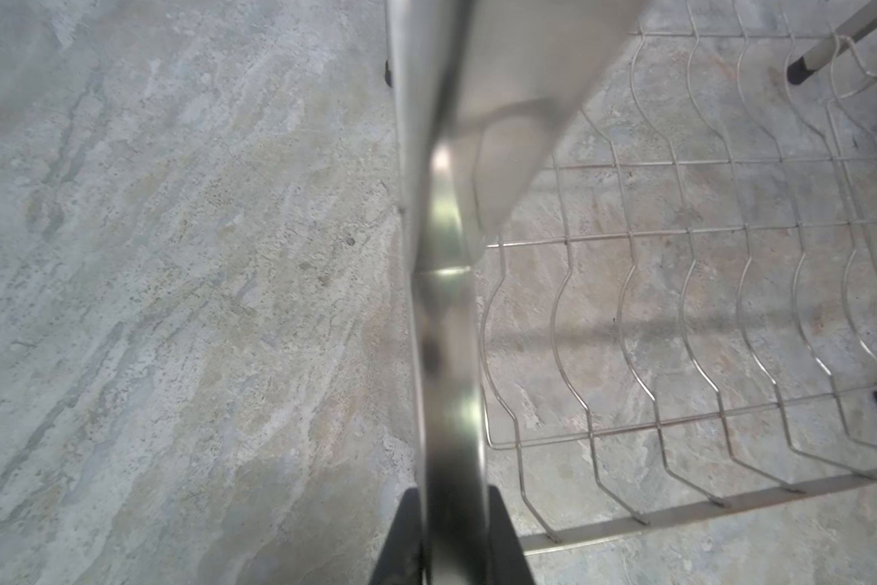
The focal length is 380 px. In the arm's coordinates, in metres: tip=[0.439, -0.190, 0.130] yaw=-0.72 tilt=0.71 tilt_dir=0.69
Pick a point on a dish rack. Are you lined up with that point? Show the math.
Dish rack: at (712, 292)
Going straight down, the gripper lands at: (417, 444)
Offset right in the picture ≈ 0.195 m
Offset up in the picture ≈ 0.083 m
Picture right, in the arm's axes = (cos(yaw), sin(yaw)) = (cos(-0.72), sin(-0.72)) = (0.752, -0.659)
Picture up, in the arm's axes = (-sin(yaw), cos(yaw)) = (0.659, 0.752)
Move = offset right × picture right + offset up × picture up = 0.195 × (0.752, -0.659) + 0.083 × (0.659, 0.752) = (0.201, -0.066) m
Target = tip + move = (0.439, -0.190) + (0.201, -0.066) = (0.640, -0.256) m
Length of the move = √(0.201² + (-0.066)²) = 0.212 m
Lined up (within 0.02 m)? 0.212 ≥ 0.02, so no
